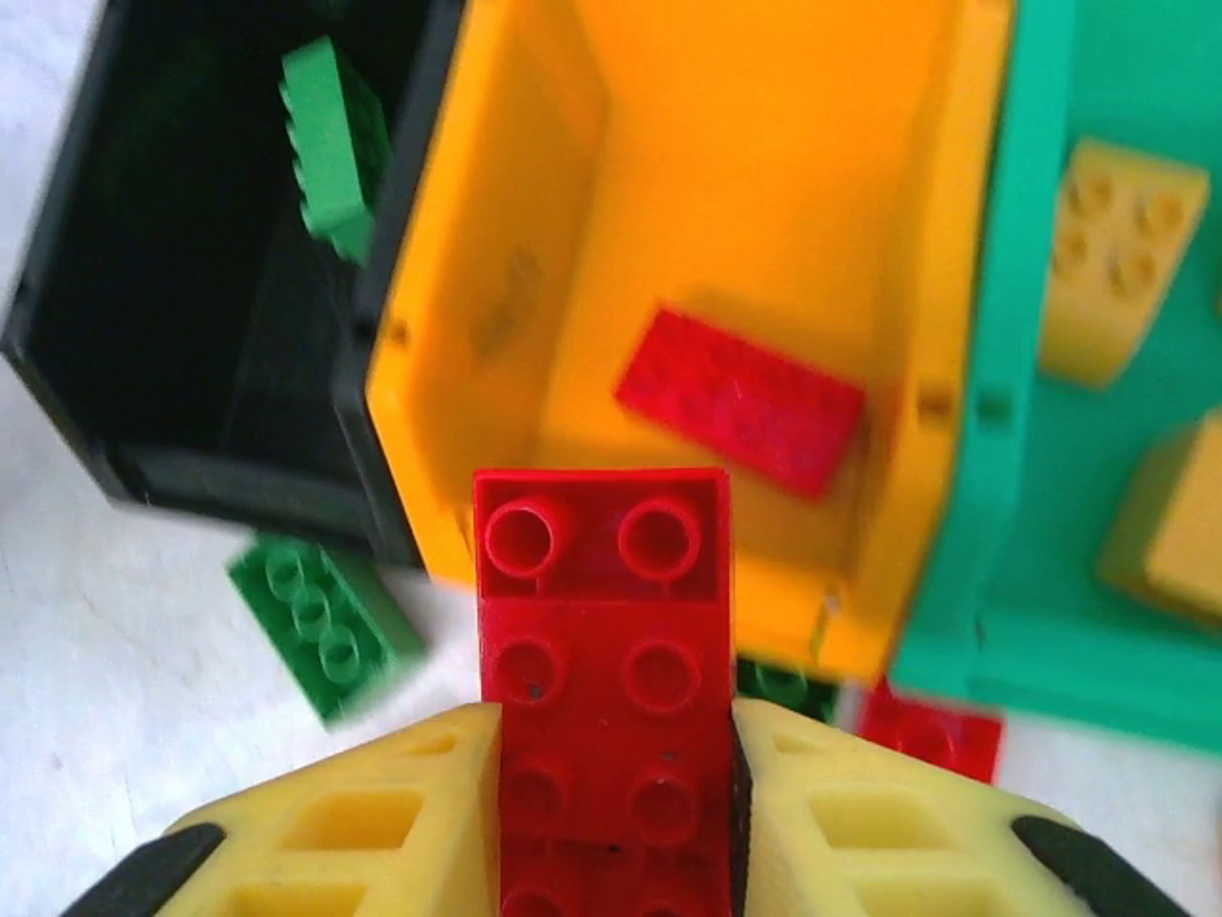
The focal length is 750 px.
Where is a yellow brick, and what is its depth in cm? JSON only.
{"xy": [1131, 205], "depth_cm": 18.8}
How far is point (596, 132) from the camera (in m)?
0.243
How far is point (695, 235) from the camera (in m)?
0.235
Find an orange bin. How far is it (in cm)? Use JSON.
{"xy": [770, 167], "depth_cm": 23.2}
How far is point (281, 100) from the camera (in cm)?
27.3
